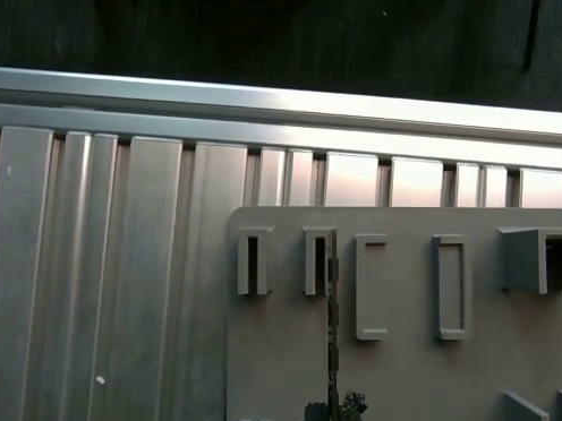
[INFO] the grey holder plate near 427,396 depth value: 25 cm.
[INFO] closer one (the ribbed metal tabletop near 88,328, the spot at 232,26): The ribbed metal tabletop near 88,328.
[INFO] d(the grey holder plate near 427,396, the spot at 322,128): 17 cm.
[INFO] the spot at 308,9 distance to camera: 112 cm.
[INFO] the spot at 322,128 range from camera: 28 cm.
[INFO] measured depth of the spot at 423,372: 25 cm.
